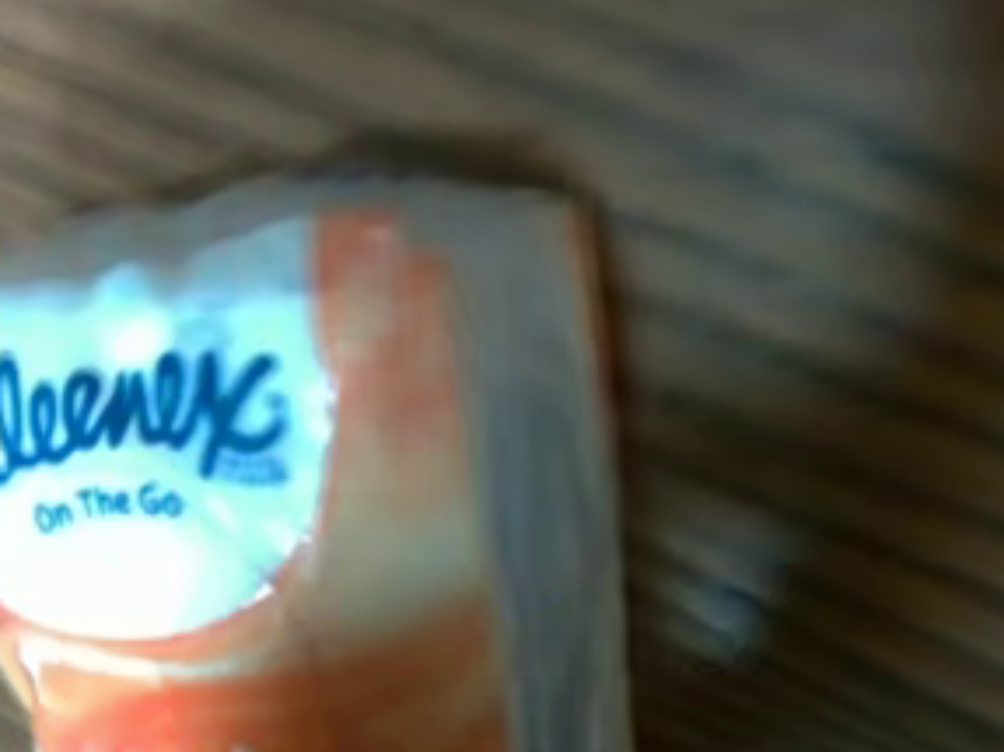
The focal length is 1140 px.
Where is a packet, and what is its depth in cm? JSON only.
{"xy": [236, 417], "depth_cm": 6.8}
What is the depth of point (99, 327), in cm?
7.1
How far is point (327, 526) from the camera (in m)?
0.069
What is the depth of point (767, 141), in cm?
7.7
